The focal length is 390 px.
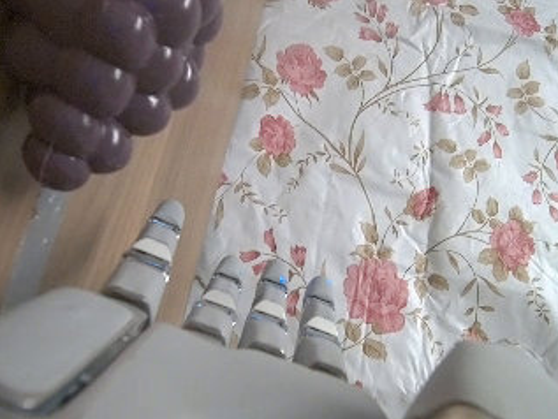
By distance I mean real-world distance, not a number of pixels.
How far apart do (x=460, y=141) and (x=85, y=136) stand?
18.58 inches

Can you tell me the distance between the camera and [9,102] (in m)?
0.14

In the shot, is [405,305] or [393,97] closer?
[405,305]

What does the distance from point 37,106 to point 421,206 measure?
42.9 cm

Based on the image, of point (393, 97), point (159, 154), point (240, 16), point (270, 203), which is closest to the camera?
point (159, 154)

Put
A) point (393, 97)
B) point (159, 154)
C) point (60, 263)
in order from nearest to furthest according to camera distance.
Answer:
1. point (60, 263)
2. point (159, 154)
3. point (393, 97)

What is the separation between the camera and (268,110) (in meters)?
0.50

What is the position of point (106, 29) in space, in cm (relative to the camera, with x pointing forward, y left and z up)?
(12.1, 4.9, 4.7)

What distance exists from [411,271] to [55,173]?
1.323 ft

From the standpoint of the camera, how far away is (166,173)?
0.952 ft

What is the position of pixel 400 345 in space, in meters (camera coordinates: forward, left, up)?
(0.426, -0.140, -0.145)

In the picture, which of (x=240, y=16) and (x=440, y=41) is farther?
(x=440, y=41)

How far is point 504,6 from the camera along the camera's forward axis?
1.781 feet

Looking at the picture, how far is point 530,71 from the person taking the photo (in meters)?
0.52

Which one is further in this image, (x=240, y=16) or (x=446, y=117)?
(x=446, y=117)

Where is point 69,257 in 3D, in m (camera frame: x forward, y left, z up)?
(0.187, 0.097, -0.022)

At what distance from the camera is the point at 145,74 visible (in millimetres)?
136

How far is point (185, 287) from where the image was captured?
1.275 ft

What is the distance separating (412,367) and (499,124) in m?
0.31

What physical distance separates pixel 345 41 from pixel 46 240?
451mm

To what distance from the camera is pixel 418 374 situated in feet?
1.37

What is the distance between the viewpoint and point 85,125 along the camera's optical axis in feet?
0.43

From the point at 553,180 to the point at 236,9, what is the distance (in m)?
0.42
